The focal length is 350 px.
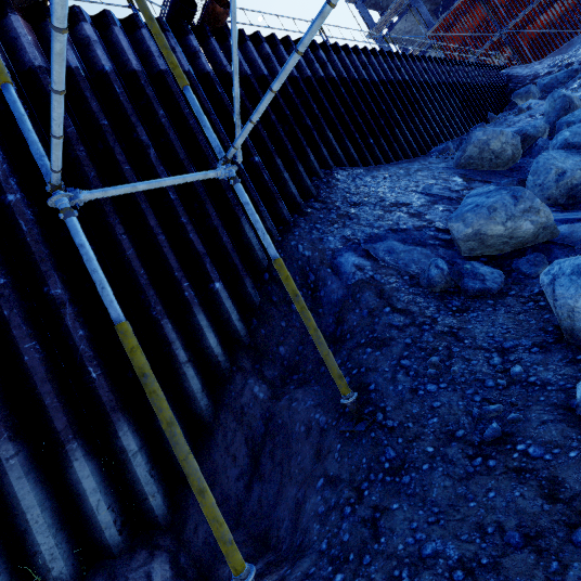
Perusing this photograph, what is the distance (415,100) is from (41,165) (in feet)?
40.5

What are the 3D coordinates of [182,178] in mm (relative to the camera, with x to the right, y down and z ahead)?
(-957, -1000, 2996)

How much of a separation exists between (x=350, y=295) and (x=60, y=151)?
376 centimetres

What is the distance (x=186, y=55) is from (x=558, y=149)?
7.20m

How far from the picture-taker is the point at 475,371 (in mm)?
3109

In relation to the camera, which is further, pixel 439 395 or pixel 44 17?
pixel 44 17

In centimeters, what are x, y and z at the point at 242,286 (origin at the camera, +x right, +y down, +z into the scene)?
(-80, -8, 564)

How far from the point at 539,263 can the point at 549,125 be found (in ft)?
21.7

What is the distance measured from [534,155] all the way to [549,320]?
21.5 ft

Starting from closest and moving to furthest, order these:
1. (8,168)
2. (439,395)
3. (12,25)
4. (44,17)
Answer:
(439,395), (8,168), (12,25), (44,17)

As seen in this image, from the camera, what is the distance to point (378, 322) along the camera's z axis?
4.26 m

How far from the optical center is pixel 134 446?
4.12 metres

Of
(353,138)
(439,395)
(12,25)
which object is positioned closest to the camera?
(439,395)

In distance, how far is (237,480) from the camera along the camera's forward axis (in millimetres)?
4089

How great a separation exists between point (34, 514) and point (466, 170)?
8984mm

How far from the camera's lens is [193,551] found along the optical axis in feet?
12.3

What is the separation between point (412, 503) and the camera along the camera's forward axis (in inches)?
93.9

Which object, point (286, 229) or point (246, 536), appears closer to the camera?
point (246, 536)

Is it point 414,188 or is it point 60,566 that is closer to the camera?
point 60,566

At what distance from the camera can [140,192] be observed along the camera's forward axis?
5.09 metres

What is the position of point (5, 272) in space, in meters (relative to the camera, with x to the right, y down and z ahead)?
(-3.33, -0.22, 3.95)

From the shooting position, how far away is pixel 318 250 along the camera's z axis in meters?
5.73

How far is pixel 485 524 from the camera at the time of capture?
1.97 meters
